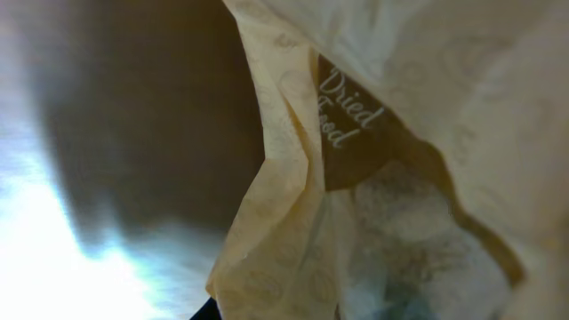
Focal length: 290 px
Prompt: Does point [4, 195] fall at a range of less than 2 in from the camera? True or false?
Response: false

